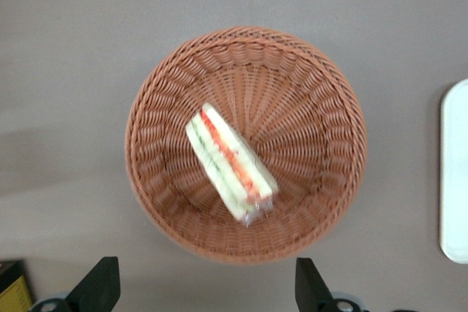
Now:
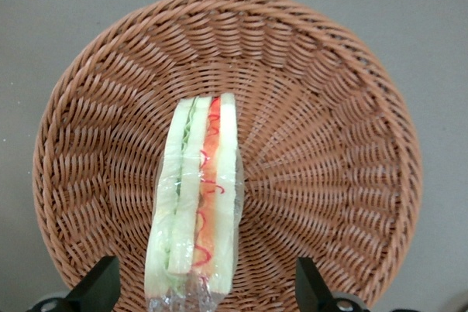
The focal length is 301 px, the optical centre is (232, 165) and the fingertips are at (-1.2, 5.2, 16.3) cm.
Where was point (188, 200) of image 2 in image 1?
[225, 168]
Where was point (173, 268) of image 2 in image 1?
[240, 201]
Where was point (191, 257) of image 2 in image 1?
[244, 190]
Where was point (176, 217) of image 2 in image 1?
[225, 179]
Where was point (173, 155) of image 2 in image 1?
[203, 155]
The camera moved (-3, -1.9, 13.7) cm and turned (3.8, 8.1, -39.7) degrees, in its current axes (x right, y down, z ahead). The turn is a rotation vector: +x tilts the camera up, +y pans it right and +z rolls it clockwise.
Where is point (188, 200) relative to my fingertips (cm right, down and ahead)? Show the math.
Same point in image 1: (225, 168)
Lens distortion: small
With the camera's turn undone = (225, 168) rotated by (-3.8, -8.1, 39.7) degrees = (178, 167)
Parallax in y = 167 - 200 = -33 px
Pixels from centre = 167 - 165 = 2 px
Depth = (focal length * move down - pixels from centre * move ahead) / parallax = (301 * (-1.9) - 2 * 13.7) / (-33) = (-571.9 - 27.4) / (-33) = -599.3 / (-33) = 18.2 cm
Right of the camera = (x - centre x) * depth / focal length = (188 - 232) * 18.2 / 301 = -2.7 cm
Down from the camera = (y - centre y) * depth / focal length = (200 - 165) * 18.2 / 301 = 2.1 cm
Offset = (right, down, depth) - fingertips = (-2.7, 2.1, 18.2) - (-1.2, 5.2, 16.3) = (-1.5, -3.1, 1.9) cm
Between the fingers? no
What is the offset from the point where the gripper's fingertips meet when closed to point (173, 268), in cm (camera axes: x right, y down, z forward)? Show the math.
Same point in image 1: (240, 201)
Lens distortion: small
With the camera's turn undone = (240, 201) rotated by (-3.8, -8.1, 39.7) degrees = (168, 203)
Parallax in y = 203 - 268 = -65 px
Pixels from centre = 203 - 165 = 38 px
Depth = (focal length * move down - pixels from centre * move ahead) / parallax = (301 * (-1.9) - 38 * 13.7) / (-65) = (-571.9 - 520.6) / (-65) = -1092.5 / (-65) = 16.8 cm
Right of the camera = (x - centre x) * depth / focal length = (173 - 232) * 16.8 / 301 = -3.3 cm
Down from the camera = (y - centre y) * depth / focal length = (268 - 165) * 16.8 / 301 = 5.7 cm
Offset = (right, down, depth) - fingertips = (-3.3, 5.7, 16.8) - (-1.2, 5.2, 16.3) = (-2.1, 0.5, 0.5) cm
Between the fingers? maybe
